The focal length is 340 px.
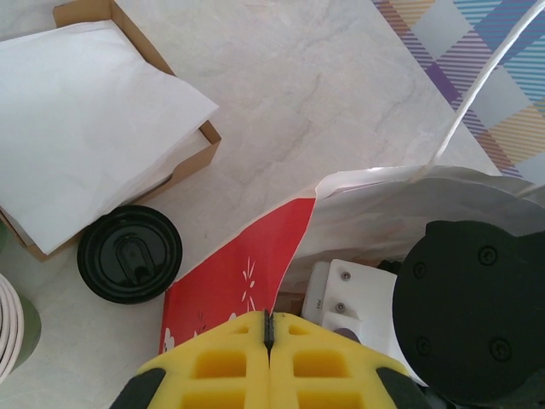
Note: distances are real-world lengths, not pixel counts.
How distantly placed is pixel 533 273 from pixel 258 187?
13.51 inches

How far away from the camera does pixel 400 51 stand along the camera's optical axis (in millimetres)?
632

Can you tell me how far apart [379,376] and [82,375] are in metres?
0.32

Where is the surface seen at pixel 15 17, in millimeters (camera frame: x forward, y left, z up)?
(383, 291, 217)

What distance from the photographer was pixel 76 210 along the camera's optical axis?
284 mm

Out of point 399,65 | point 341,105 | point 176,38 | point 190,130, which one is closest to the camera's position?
point 190,130

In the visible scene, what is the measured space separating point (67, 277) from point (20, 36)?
28.3 centimetres

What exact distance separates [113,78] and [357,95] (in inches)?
14.49

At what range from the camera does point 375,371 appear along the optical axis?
62 mm

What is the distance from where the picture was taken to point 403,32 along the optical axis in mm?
712

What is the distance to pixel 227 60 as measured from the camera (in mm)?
474

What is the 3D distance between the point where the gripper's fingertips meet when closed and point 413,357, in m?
0.06

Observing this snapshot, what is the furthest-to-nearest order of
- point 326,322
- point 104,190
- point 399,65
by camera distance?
1. point 399,65
2. point 104,190
3. point 326,322

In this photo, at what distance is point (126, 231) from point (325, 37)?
46.0 centimetres

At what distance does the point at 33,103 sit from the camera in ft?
1.04

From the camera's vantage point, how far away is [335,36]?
578 millimetres

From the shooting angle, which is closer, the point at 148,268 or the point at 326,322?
the point at 326,322

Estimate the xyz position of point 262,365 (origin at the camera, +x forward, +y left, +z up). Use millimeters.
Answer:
(65, 1, -31)

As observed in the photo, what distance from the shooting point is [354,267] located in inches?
7.81

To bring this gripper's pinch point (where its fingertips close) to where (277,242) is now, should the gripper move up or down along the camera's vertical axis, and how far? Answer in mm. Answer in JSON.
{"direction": "up", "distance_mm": 22}

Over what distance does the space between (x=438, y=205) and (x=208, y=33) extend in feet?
1.41

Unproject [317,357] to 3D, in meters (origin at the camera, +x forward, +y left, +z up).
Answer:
(0.072, -0.011, -0.033)

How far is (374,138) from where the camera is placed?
1.730 ft

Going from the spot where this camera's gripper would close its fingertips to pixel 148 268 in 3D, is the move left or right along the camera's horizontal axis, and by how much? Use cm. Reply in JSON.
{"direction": "left", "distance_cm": 11.7}

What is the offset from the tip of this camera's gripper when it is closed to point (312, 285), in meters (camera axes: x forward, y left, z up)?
(0.105, -0.026, -0.012)

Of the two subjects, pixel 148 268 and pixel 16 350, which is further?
pixel 148 268

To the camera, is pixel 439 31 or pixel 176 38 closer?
pixel 176 38
